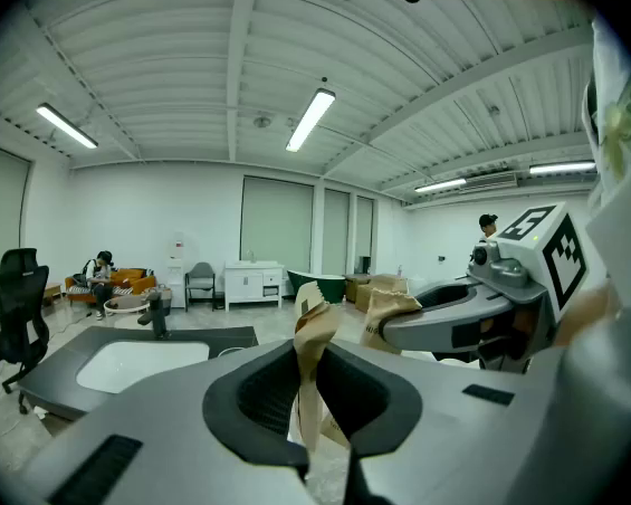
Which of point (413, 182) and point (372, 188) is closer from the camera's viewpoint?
point (413, 182)

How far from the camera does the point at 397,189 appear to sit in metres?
4.671

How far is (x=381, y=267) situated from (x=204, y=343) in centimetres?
515.0

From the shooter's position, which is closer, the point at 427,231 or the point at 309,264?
the point at 309,264

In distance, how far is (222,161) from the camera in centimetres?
294.6

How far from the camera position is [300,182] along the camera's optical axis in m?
3.943

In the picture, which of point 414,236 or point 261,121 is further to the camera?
point 414,236

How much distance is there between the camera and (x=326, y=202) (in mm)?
4366

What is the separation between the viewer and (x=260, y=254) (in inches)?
143.70

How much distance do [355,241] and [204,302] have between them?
13.255 feet

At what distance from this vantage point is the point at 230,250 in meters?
3.300

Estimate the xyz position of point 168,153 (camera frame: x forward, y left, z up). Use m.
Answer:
(2.419, 2.892, 2.008)

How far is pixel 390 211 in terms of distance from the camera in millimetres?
5172

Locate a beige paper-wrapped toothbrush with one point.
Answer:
(308, 349)

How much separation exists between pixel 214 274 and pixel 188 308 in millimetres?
857

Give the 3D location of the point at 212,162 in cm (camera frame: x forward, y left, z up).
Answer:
(305.6, 218.3, 196.1)

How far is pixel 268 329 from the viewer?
2.326 meters

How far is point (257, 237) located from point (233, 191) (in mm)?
1121
